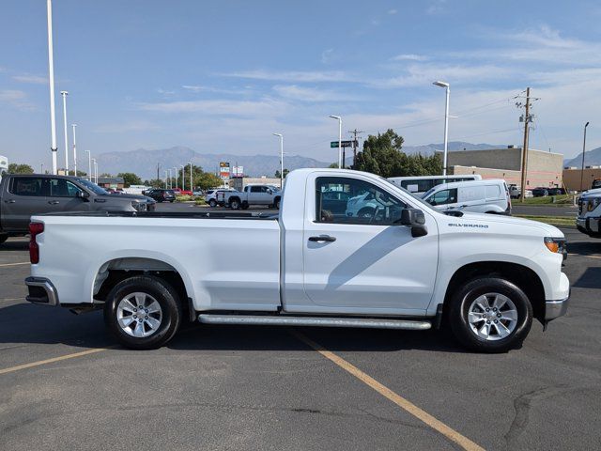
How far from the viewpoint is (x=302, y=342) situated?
577 cm

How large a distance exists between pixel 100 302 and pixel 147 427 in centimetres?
246

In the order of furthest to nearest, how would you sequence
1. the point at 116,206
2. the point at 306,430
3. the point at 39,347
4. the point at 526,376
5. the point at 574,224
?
the point at 574,224 > the point at 116,206 > the point at 39,347 > the point at 526,376 > the point at 306,430

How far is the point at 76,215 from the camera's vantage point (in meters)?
5.52

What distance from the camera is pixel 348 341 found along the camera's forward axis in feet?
19.0

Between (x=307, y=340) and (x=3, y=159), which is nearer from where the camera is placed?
(x=307, y=340)

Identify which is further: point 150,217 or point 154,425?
point 150,217

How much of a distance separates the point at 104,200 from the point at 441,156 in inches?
2847

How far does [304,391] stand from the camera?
4387 millimetres

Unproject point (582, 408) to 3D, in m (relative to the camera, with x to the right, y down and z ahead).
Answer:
(2.28, 1.48, 4.07)

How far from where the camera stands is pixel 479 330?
534 centimetres

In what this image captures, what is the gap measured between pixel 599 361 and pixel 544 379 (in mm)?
935

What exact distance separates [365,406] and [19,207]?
12328 millimetres

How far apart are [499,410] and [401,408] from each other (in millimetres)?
779

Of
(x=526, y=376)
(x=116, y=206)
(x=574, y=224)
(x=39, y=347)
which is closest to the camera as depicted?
(x=526, y=376)

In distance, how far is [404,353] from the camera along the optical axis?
5379 mm

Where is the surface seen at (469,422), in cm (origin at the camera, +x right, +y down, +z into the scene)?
(128, 150, 384)

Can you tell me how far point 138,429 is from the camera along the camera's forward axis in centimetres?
372

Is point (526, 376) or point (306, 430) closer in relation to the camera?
point (306, 430)

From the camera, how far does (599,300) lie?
7.90 metres

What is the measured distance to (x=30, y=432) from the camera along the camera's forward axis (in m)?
3.68

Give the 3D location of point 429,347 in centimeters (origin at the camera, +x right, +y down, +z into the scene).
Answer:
(143, 135, 559)

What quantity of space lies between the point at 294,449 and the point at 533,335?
3.85 m
